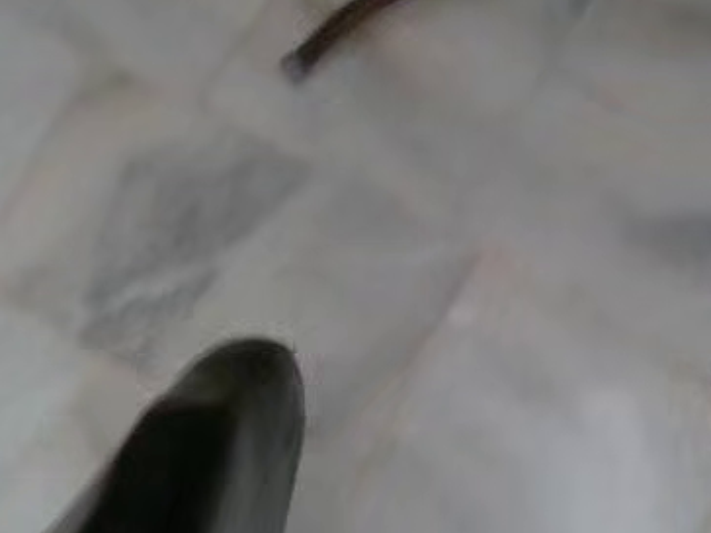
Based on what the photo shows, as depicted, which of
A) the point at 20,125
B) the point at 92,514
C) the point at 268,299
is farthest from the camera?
the point at 20,125

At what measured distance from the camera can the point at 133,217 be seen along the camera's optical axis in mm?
787

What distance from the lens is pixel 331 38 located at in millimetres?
765

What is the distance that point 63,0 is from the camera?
0.886 metres

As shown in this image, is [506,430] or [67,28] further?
[67,28]

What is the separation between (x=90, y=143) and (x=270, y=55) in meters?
0.203

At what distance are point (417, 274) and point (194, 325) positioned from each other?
0.208m

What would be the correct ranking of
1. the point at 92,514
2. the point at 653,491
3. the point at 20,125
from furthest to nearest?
the point at 20,125, the point at 653,491, the point at 92,514

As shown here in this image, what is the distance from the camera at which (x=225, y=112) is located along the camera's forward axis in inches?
32.16

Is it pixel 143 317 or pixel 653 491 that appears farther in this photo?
pixel 143 317

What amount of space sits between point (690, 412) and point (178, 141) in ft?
1.797

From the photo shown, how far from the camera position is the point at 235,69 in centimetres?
83.3

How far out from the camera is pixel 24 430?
0.727 metres

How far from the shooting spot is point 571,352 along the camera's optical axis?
667 millimetres

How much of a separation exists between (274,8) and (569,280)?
0.423 meters

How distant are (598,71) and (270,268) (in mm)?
381

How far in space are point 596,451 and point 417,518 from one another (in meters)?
0.160

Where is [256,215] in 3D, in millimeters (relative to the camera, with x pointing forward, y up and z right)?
(762, 46, -92)

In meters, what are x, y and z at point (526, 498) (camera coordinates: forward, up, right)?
(0.636, -0.194, 0.142)

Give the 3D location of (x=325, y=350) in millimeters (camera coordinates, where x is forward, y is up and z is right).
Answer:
(701, -76, -26)

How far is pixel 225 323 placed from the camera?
0.726 meters

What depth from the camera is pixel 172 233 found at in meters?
0.771

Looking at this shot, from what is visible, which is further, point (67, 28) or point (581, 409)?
point (67, 28)
